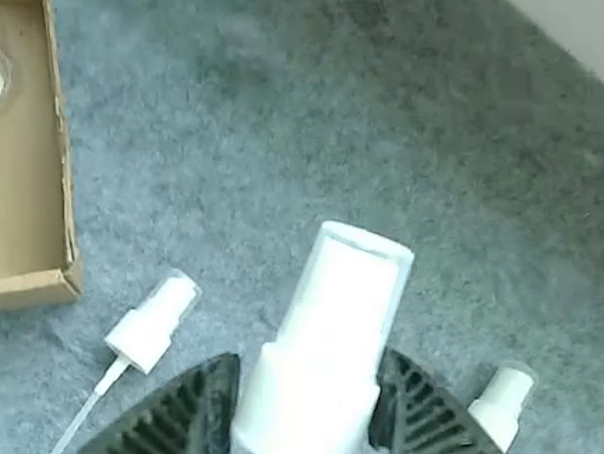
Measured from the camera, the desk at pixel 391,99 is 0.32 meters away.
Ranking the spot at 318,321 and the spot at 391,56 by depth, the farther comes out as the spot at 391,56.
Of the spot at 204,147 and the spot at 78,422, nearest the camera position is the spot at 78,422.
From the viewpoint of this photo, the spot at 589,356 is 0.30 meters away.
